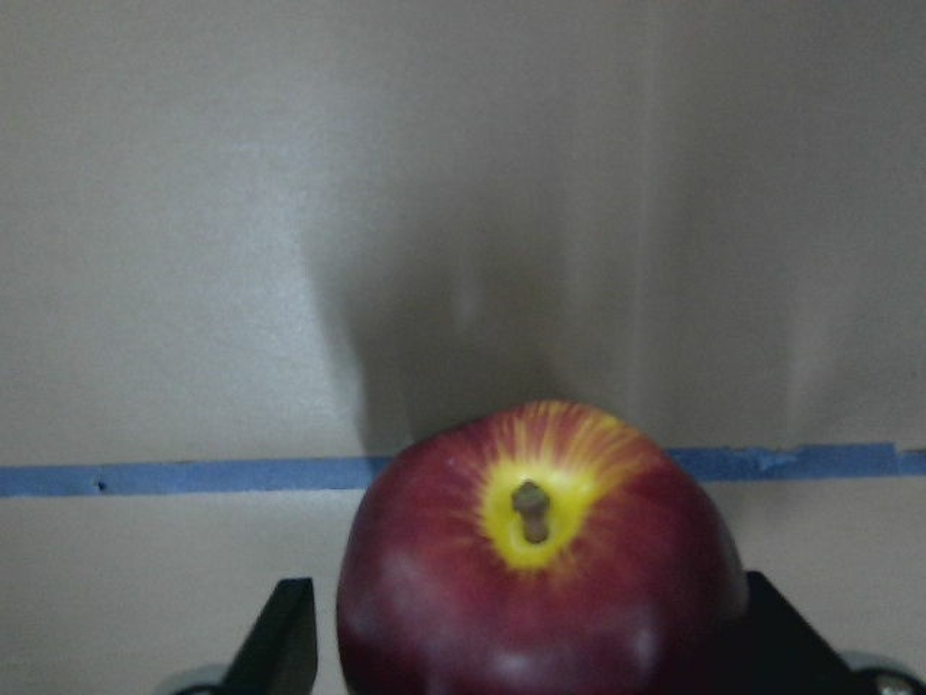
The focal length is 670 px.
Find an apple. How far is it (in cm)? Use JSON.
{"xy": [536, 553], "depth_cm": 10.9}
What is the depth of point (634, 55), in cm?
11.7
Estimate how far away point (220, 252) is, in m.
0.139
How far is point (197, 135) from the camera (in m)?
0.128
